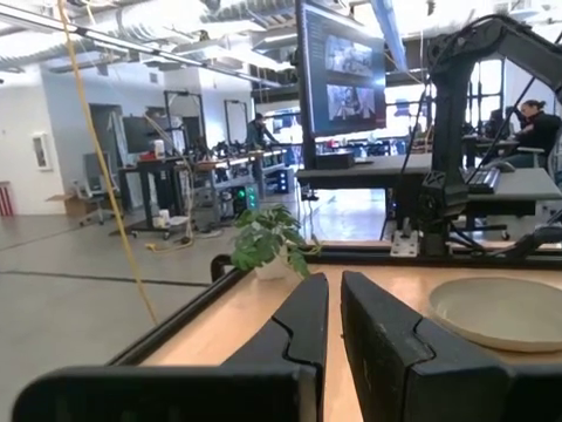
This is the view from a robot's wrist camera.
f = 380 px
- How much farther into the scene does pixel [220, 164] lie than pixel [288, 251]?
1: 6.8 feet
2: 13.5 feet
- 2
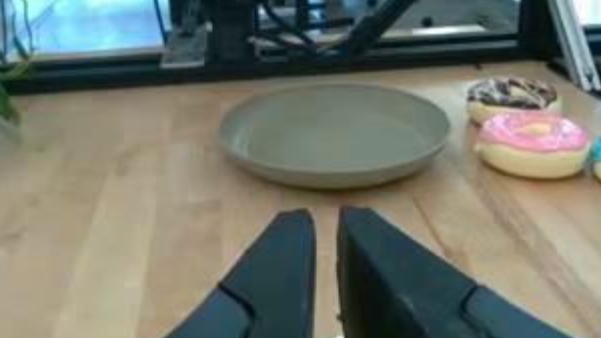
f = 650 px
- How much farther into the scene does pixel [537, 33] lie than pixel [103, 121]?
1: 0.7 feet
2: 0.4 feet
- 2
